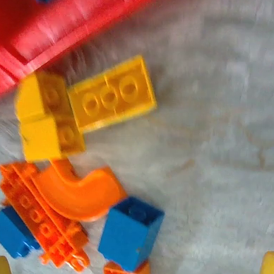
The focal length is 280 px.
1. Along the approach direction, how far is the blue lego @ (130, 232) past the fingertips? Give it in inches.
3.2 in or so.
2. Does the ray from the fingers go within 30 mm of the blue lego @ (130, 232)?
no
